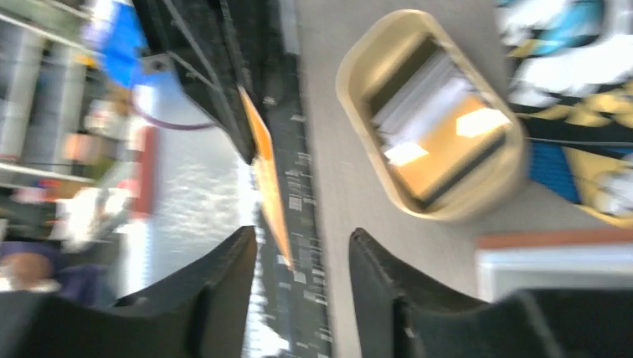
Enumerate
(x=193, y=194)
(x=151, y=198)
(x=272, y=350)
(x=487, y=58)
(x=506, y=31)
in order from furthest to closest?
(x=151, y=198), (x=193, y=194), (x=272, y=350), (x=487, y=58), (x=506, y=31)

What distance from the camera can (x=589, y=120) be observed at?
0.24m

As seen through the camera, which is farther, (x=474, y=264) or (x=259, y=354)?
(x=259, y=354)

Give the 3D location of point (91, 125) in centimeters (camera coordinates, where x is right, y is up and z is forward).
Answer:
(-206.9, 48.9, 327.2)

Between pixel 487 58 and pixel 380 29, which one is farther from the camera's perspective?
pixel 380 29

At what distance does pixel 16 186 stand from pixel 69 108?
840 millimetres

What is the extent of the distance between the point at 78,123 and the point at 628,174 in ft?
13.13

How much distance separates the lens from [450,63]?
0.980 feet

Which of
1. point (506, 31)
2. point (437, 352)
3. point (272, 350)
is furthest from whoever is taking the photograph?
point (272, 350)

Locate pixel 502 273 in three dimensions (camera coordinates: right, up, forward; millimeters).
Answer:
(126, -64, 245)

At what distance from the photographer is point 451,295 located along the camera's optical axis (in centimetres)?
7.8

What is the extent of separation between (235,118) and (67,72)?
410.1 centimetres

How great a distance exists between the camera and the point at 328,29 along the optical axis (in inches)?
18.00

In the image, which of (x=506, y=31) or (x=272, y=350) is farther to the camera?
(x=272, y=350)

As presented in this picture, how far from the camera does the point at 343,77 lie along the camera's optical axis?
1.182 ft

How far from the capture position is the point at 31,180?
10.058 feet

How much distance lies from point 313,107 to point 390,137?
150 millimetres

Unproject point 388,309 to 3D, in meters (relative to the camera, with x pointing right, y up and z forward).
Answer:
(0.016, -0.030, 0.082)

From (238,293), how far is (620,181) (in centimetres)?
24.4

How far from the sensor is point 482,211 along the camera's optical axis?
282 millimetres

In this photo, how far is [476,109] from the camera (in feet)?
0.90

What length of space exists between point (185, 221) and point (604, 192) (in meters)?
0.56

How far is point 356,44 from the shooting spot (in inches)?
16.42
